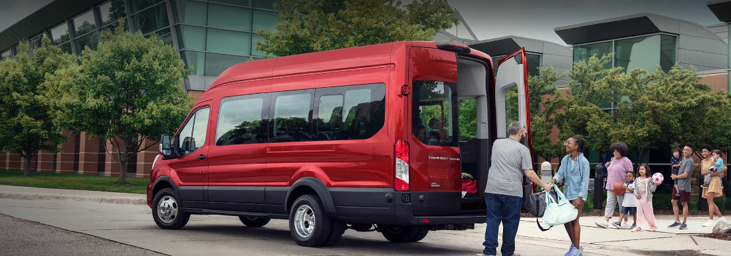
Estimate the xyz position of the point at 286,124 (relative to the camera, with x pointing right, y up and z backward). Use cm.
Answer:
(-111, 5, -1048)

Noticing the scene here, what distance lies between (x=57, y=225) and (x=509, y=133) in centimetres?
769

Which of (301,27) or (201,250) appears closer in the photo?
(201,250)

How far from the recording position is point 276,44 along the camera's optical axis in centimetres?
2419

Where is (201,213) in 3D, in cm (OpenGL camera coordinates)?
(-254, -133, -1169)

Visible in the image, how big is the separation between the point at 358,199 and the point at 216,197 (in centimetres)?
307

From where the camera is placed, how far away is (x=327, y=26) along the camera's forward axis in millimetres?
24296

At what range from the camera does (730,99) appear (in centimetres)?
2156

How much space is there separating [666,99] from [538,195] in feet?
39.6

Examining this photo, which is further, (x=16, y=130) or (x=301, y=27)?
(x=16, y=130)

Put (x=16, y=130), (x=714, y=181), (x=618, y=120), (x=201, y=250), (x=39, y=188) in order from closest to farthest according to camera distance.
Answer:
(x=201, y=250)
(x=714, y=181)
(x=618, y=120)
(x=39, y=188)
(x=16, y=130)

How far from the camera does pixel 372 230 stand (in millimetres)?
11034

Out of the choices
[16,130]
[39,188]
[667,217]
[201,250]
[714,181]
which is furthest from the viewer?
[16,130]

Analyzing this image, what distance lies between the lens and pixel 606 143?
21.0 metres

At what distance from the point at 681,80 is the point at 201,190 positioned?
45.5 feet

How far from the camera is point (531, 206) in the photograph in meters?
9.06

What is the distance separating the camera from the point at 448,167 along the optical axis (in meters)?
9.30

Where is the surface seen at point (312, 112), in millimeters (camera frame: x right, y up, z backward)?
(-719, 214, -10106)

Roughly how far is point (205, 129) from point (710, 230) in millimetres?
8997

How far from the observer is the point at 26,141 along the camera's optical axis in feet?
136

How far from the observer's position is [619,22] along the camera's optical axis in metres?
29.5

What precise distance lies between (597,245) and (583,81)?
1408 cm
